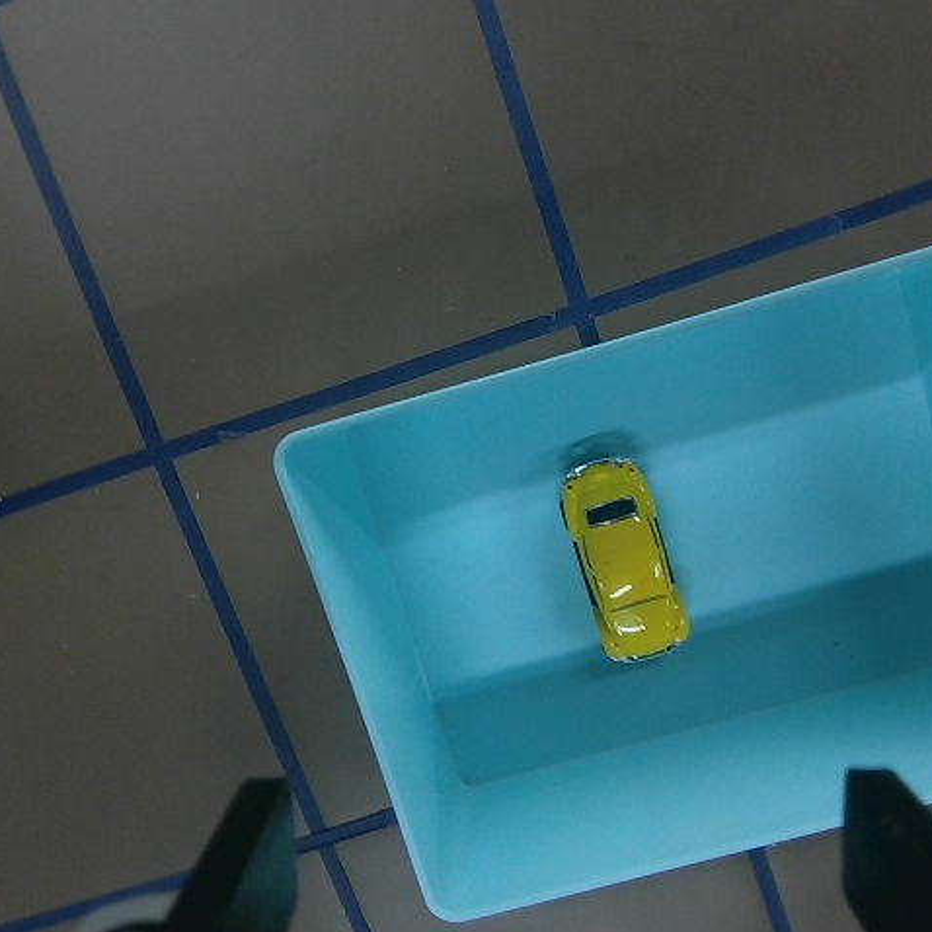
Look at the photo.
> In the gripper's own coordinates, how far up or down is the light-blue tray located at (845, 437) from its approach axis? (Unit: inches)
1.8 in up
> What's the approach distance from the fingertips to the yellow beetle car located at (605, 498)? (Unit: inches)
about 11.8 in
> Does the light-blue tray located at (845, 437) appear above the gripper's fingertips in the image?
yes
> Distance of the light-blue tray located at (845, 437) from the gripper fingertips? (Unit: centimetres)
about 36.6 cm
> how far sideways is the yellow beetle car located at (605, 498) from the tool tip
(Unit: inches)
1.7 in to the right
